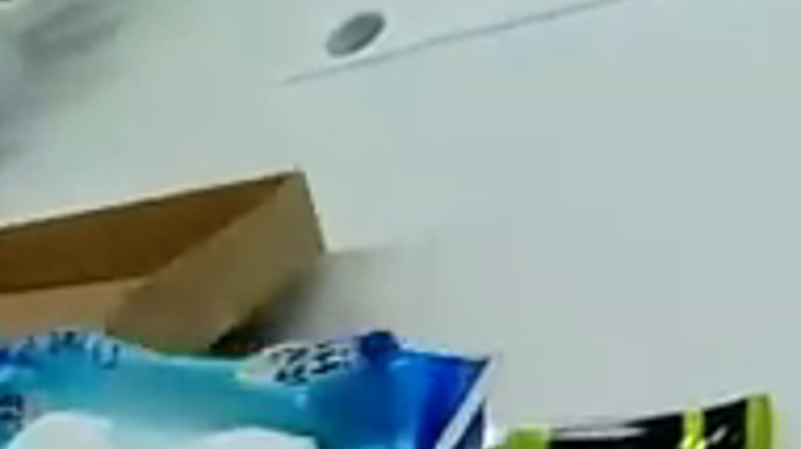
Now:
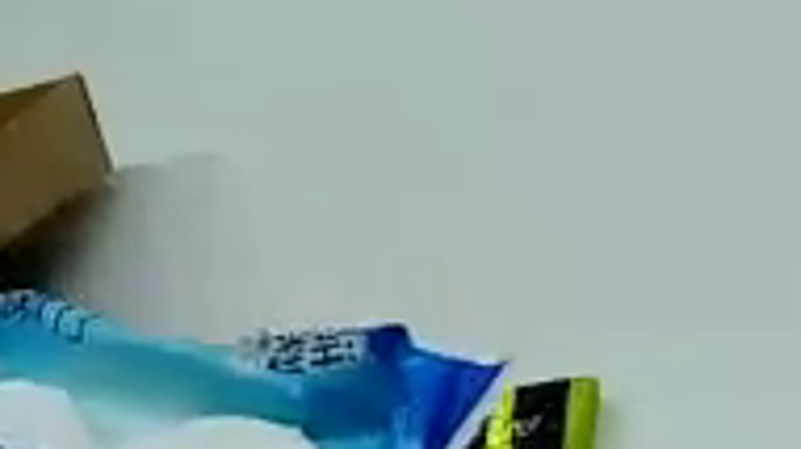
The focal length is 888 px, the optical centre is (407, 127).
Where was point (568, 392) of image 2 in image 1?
[751, 410]
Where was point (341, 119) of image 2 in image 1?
[534, 209]
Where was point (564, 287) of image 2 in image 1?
[738, 334]
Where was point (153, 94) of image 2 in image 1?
[348, 188]
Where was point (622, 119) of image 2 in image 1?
[773, 202]
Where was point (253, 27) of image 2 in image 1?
[438, 131]
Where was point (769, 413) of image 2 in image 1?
out of view
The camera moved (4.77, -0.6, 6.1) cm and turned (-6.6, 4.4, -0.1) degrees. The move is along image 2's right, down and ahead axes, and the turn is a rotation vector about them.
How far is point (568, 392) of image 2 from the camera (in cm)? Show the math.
Match in image 1: (751, 410)
Lens distortion: too large to triangulate
Depth by eye ≈ 20.4 cm
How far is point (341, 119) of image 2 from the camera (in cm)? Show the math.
Match in image 1: (534, 209)
Lens distortion: small
With the camera's turn undone = (534, 209) rotated by (6.6, -4.4, 0.1) degrees = (465, 106)
Shift in x = 465 - 341 = 124 px
Pixels from centre = 465 - 407 = 58 px
Depth = (focal length * move right - pixels from centre * move ahead) / shift = (888 * 4.77 - 58 * 6.1) / 124 = (4235.76 - 353.8) / 124 = 3881.96 / 124 = 31.3 cm
